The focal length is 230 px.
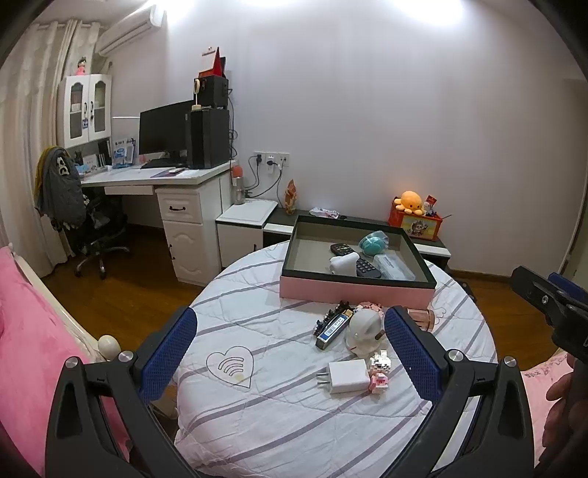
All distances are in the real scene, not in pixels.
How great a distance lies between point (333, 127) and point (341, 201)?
514 mm

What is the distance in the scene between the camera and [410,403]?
0.664ft

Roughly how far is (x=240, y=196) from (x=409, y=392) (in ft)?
4.813

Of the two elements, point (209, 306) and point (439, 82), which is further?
point (439, 82)

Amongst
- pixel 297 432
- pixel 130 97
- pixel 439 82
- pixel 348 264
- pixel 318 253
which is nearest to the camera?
pixel 297 432

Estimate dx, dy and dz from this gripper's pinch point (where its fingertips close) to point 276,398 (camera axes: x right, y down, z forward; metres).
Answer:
(-0.013, 0.152, 0.094)

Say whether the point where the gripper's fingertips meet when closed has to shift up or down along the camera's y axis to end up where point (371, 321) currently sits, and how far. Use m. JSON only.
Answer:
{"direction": "down", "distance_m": 0.068}

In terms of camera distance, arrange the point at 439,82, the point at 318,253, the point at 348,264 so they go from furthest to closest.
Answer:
the point at 439,82 → the point at 318,253 → the point at 348,264

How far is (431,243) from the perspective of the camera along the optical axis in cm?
125.2

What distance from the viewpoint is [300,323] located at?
337mm

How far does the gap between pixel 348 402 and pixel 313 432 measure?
6.0 centimetres

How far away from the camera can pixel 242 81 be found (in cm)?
122.9

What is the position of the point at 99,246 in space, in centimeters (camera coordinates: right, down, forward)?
(-153.2, 3.6, 136.0)

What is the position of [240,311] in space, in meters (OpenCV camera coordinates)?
(-0.077, 0.111, 0.348)

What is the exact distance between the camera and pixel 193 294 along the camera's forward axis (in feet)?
4.400

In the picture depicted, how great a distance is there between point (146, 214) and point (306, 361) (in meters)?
2.188

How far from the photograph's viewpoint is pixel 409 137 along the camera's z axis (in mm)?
1216

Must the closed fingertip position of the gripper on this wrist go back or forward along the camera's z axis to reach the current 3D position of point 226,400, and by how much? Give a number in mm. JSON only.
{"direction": "forward", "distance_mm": 84}

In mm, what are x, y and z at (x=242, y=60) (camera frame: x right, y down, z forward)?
(-311, -1236, 1154)

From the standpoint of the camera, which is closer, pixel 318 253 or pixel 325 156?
pixel 318 253

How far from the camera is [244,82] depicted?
123.3 cm

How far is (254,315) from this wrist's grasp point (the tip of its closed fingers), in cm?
23.5

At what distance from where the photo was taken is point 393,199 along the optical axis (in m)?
1.438

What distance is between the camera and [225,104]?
1.216 m

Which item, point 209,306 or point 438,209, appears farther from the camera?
point 438,209

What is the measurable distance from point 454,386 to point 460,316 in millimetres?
415

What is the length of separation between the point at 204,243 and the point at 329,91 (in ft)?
3.992
